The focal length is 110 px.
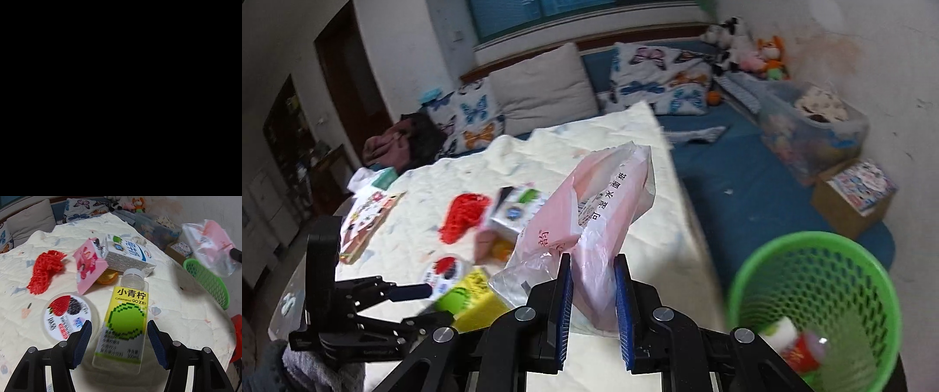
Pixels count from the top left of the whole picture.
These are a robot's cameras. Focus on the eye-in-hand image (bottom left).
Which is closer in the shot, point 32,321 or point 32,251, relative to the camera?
point 32,321

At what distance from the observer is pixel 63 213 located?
1.007 metres

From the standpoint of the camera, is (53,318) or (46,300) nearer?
(53,318)

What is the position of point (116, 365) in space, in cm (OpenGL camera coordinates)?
(-0.4, -7.3, -9.8)

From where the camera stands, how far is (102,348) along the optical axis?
10.8 cm

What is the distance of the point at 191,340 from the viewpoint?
165 mm

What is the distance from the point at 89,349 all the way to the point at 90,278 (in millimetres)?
108

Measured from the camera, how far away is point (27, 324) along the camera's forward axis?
0.466 ft

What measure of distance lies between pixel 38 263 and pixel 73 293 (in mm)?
98

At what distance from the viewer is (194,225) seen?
138 millimetres

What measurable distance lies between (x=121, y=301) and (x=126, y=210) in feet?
4.885

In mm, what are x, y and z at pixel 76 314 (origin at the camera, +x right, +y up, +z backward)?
(-64, -29, -153)

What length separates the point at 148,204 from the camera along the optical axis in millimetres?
1011

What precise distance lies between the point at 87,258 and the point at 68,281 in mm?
69

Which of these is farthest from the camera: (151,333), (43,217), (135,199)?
(135,199)

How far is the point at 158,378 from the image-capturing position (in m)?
0.125

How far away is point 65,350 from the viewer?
6.8cm
